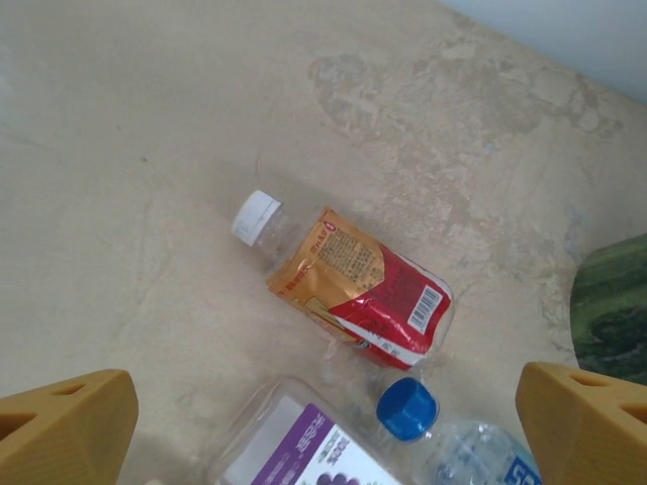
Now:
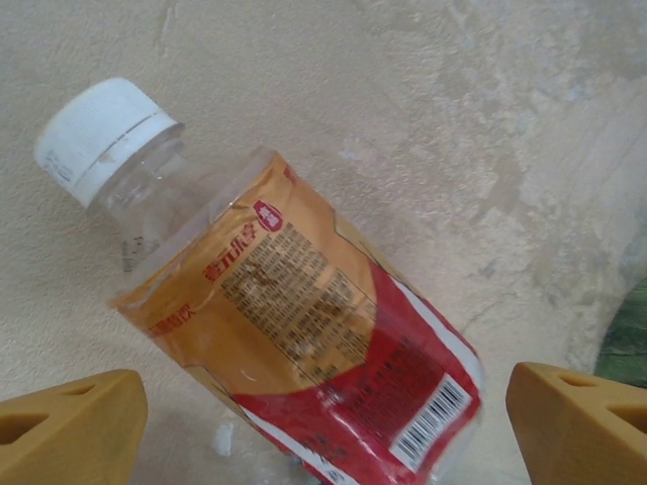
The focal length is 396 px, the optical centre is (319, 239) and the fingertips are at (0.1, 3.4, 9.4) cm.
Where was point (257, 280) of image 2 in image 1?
[331, 250]
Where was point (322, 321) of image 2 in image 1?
[361, 264]
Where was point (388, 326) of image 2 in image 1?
[391, 264]
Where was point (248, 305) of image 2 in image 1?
[329, 261]
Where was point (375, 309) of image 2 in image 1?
[383, 258]
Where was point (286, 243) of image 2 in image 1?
[339, 235]
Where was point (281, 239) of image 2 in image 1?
[337, 234]
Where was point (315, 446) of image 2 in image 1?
[373, 328]
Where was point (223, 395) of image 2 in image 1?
[325, 312]
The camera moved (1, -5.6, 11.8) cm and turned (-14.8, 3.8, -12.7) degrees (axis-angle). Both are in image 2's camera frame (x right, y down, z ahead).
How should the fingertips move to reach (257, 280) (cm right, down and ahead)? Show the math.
Same point in image 1: (331, 250)
Lens distortion: small
Corrected for the turn = (331, 250) rotated by (14.8, -3.8, 12.7) degrees = (314, 146)
Disparity in y = 146 - 280 = -134 px
Pixels from centre = 146 - 239 = -93 px
Depth = (focal length * move down - pixels from centre * move ahead) / disparity = (396 * (-5.6) - (-93) * 11.8) / (-134) = (-2217.6 - (-1097.4)) / (-134) = -1120.2 / (-134) = 8.4 cm
Right of the camera = (x - centre x) * depth / focal length = (257 - 319) * 8.4 / 396 = -1.3 cm
Down from the camera = (y - centre y) * depth / focal length = (280 - 239) * 8.4 / 396 = 0.9 cm
From the fingertips = (right, down, depth) - fingertips = (-1.3, 0.9, 8.4) - (0.1, 3.4, 9.4) = (-1.4, -2.5, -1.0) cm
Would the fingertips close on that exact spot? no
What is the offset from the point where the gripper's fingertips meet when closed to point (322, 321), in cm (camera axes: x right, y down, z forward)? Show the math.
Same point in image 1: (361, 264)
Lens distortion: small
Corrected for the turn = (361, 264) rotated by (14.8, -3.8, 12.7) degrees = (340, 168)
Disparity in y = 168 - 321 = -153 px
Pixels from centre = 168 - 239 = -71 px
Depth = (focal length * move down - pixels from centre * move ahead) / disparity = (396 * (-5.6) - (-71) * 11.8) / (-153) = (-2217.6 - (-837.8)) / (-153) = -1379.8 / (-153) = 9.0 cm
Right of the camera = (x - centre x) * depth / focal length = (322 - 319) * 9.0 / 396 = 0.1 cm
Down from the camera = (y - centre y) * depth / focal length = (321 - 239) * 9.0 / 396 = 1.9 cm
From the fingertips = (right, down, depth) - fingertips = (0.1, 1.9, 9.0) - (0.1, 3.4, 9.4) = (0.0, -1.5, -0.4) cm
Would the fingertips close on that exact spot? maybe
